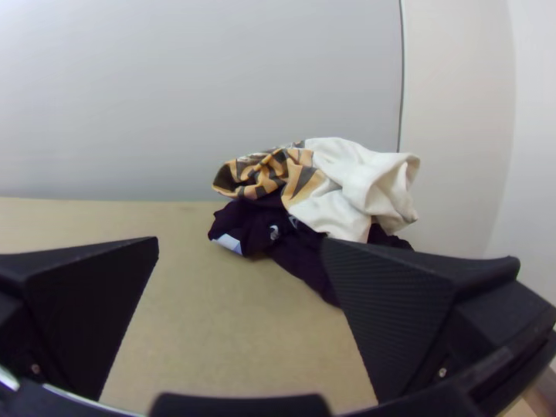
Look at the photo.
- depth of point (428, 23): 0.602 metres.
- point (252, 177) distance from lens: 0.360 metres.
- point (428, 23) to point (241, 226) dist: 0.860 metres.
